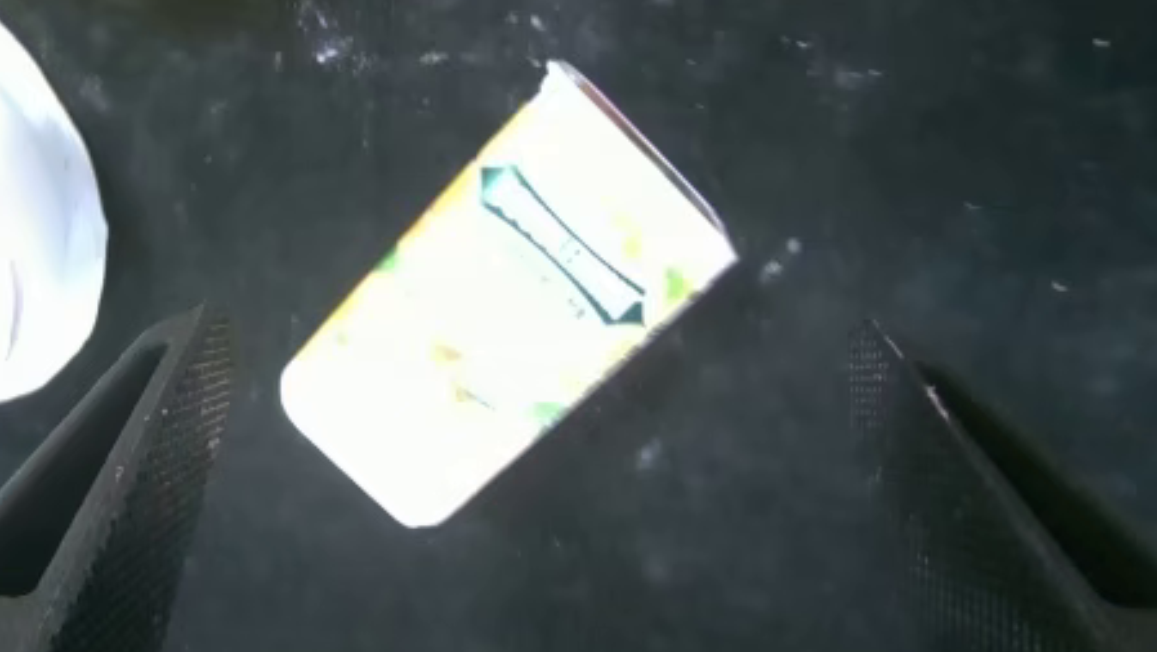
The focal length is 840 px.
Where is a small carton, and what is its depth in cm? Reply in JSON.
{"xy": [503, 295], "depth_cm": 14.1}
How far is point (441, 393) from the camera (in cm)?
15.0
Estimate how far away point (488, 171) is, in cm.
13.6
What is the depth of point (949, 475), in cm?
9.7
